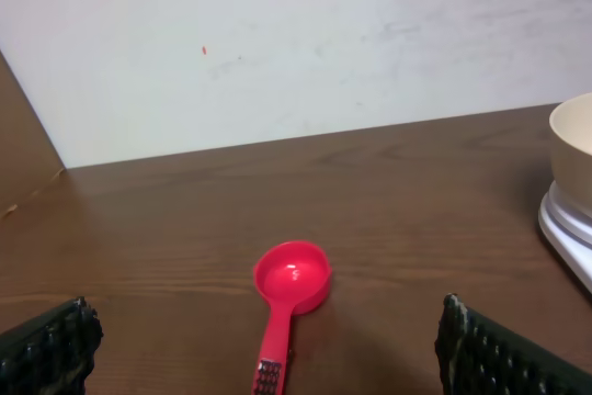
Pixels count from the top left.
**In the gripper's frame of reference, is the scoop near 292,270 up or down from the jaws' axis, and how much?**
down 13.2 cm

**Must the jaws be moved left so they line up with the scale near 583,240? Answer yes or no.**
no

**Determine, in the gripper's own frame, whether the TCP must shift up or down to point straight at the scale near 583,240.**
down

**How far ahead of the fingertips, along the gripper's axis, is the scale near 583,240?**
15.7 cm

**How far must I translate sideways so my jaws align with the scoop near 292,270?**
right 1.9 cm

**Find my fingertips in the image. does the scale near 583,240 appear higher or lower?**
higher

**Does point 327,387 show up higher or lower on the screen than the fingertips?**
lower

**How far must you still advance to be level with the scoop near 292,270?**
19.6 cm

